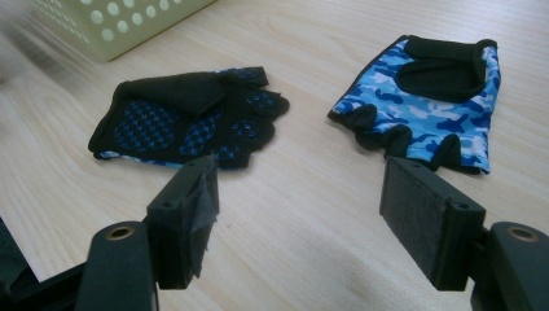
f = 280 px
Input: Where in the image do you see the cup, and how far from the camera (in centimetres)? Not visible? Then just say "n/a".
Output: n/a
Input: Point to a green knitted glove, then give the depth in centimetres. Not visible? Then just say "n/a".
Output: n/a
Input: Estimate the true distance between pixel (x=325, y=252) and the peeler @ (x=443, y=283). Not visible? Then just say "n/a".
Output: n/a
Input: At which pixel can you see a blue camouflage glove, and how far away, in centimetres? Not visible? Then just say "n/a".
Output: (x=425, y=103), 17.4 cm
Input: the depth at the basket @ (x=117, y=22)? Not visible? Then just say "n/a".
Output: About 24.1 cm
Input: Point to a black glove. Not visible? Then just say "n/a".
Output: (x=188, y=119)
